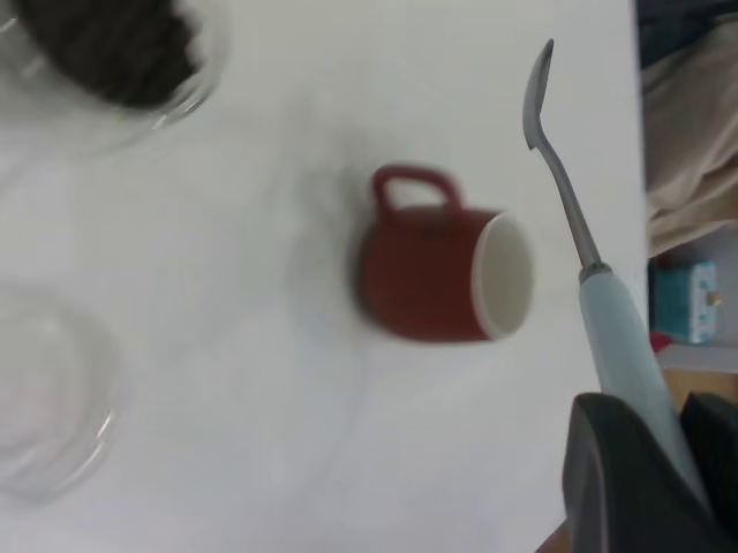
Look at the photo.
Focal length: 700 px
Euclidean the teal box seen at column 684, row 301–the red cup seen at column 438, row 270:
1398 mm
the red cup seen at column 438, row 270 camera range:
410 mm
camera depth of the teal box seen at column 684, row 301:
1636 mm
